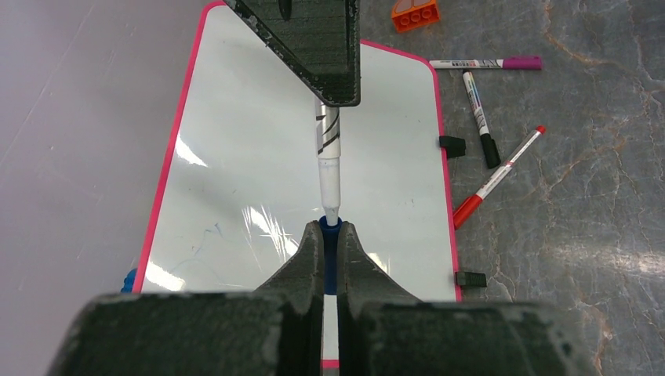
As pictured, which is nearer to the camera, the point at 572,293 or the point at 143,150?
the point at 572,293

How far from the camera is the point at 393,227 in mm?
330

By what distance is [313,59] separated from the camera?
4.52 inches

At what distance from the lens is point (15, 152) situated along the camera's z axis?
457 millimetres

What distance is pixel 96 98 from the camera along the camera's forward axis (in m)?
0.531

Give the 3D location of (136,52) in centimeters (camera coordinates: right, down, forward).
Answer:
(-34.6, -23.6, 57.6)

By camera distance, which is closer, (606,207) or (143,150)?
(606,207)

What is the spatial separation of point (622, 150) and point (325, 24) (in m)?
0.350

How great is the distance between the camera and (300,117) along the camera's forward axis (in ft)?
1.114

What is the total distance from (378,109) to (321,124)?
25.9 cm

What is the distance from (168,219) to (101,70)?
16.54 inches

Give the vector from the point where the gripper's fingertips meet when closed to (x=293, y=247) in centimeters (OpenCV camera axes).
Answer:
(-3.6, 3.1, 14.2)

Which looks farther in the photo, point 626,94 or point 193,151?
point 626,94

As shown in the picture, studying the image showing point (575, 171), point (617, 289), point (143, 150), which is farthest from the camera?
point (143, 150)

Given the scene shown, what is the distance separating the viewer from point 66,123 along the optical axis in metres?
0.501

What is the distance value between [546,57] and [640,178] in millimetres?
170

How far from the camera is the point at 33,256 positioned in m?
0.479

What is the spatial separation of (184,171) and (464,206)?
279mm

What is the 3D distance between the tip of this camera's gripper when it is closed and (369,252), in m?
0.171

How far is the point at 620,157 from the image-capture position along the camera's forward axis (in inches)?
12.71

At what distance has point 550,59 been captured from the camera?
0.390m

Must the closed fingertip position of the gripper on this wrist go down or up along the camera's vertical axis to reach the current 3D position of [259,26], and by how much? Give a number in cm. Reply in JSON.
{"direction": "up", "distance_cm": 7.1}

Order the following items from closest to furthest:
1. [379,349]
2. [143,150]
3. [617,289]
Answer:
[379,349]
[617,289]
[143,150]

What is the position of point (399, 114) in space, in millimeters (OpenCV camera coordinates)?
(69, -85, 384)

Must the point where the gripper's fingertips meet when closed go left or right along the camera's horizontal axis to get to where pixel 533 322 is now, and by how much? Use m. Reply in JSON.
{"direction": "right", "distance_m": 0.021}

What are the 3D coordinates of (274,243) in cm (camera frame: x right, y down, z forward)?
(-5.4, 4.5, 28.7)

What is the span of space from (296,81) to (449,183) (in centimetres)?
19.7
